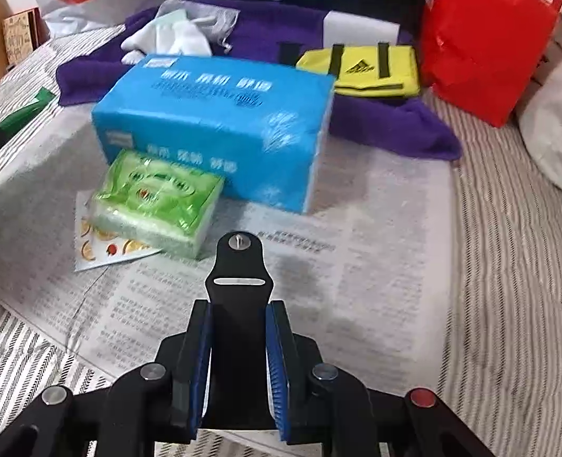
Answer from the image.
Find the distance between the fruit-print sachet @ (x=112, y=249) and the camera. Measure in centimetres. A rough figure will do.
19 cm
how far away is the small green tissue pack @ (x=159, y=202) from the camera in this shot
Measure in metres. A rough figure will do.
0.17 m
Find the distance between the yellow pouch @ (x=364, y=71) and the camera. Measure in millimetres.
262 mm
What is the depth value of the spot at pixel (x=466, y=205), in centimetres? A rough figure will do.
23 cm
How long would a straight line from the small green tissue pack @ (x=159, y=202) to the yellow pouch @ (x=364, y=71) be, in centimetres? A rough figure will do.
21 cm
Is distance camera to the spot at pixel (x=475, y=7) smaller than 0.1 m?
No
